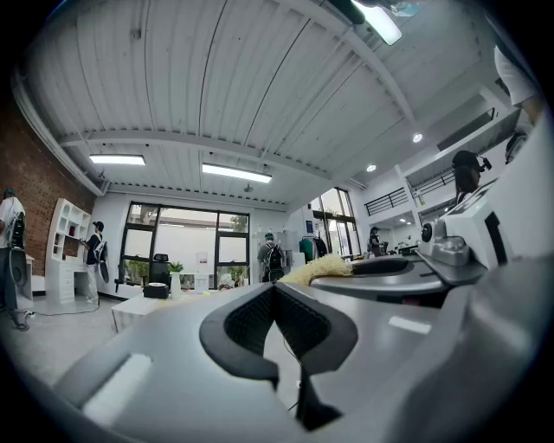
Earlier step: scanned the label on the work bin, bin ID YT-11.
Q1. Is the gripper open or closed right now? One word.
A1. Open

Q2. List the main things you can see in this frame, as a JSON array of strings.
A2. ["gripper", "yellow fluffy object", "people", "white shelving unit", "windows", "ceiling lights", "brick wall", "green plants"]

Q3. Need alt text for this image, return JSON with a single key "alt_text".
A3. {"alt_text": "Fisheye wrist-camera view of a bright workshop with a white ceiling, large windows and several people in the background"}

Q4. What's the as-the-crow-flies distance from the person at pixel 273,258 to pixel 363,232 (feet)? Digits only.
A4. 21.9

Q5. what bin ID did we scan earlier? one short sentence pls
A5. The scanned bin ID was YT-11.

